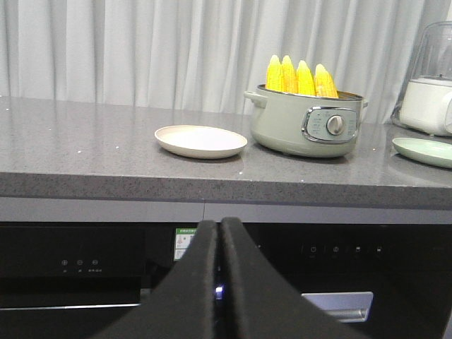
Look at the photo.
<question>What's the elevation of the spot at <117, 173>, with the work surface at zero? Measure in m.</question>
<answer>0.00 m</answer>
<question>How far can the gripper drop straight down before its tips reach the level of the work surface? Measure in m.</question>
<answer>0.15 m</answer>
